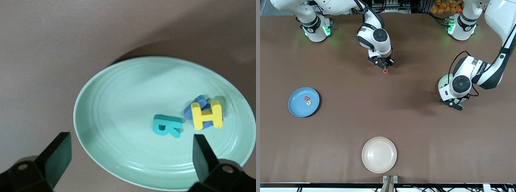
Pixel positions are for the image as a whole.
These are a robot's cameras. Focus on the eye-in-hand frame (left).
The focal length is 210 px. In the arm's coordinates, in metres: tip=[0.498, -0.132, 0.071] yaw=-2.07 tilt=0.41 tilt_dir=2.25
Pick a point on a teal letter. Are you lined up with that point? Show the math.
Teal letter: at (167, 126)
Spot straight below the gripper: (146, 92)
Error right in the picture ≈ 0.025 m
Error up in the picture ≈ -0.039 m
Picture right, in the arm's axes = (cos(yaw), sin(yaw)) = (cos(-2.07), sin(-2.07)) = (-0.479, -0.878)
Picture up, in the arm's axes = (-sin(yaw), cos(yaw)) = (0.878, -0.479)
Move = error right · picture right + error up · picture up = 0.025 · (-0.479, -0.878) + (-0.039) · (0.878, -0.479) = (-0.046, -0.003) m
Target = tip + move = (0.498, -0.132) + (-0.046, -0.003) = (0.452, -0.135) m
Length of the move = √((-0.046)² + (-0.003)²) = 0.046 m
Lined up (within 0.02 m)? 0.046 ≥ 0.02, so no
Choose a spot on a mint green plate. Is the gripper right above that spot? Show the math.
Mint green plate: at (128, 112)
Spot straight below the gripper: (146, 92)
Error right in the picture ≈ -0.024 m
Error up in the picture ≈ -0.031 m
Picture right, in the arm's axes = (cos(yaw), sin(yaw)) = (cos(-2.07), sin(-2.07)) = (-0.479, -0.878)
Picture up, in the arm's axes = (-sin(yaw), cos(yaw)) = (0.878, -0.479)
Move = error right · picture right + error up · picture up = -0.024 · (-0.479, -0.878) + (-0.031) · (0.878, -0.479) = (-0.016, 0.036) m
Target = tip + move = (0.498, -0.132) + (-0.016, 0.036) = (0.482, -0.096) m
Length of the move = √((-0.016)² + 0.036²) = 0.039 m
Lined up (within 0.02 m)? 0.039 ≥ 0.02, so no
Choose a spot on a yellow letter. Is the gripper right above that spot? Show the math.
Yellow letter: at (207, 114)
Spot straight below the gripper: (146, 92)
Error right in the picture ≈ 0.064 m
Error up in the picture ≈ -0.012 m
Picture right, in the arm's axes = (cos(yaw), sin(yaw)) = (cos(-2.07), sin(-2.07)) = (-0.479, -0.878)
Picture up, in the arm's axes = (-sin(yaw), cos(yaw)) = (0.878, -0.479)
Move = error right · picture right + error up · picture up = 0.064 · (-0.479, -0.878) + (-0.012) · (0.878, -0.479) = (-0.041, -0.050) m
Target = tip + move = (0.498, -0.132) + (-0.041, -0.050) = (0.457, -0.182) m
Length of the move = √((-0.041)² + (-0.050)²) = 0.065 m
Lined up (within 0.02 m)? 0.065 ≥ 0.02, so no
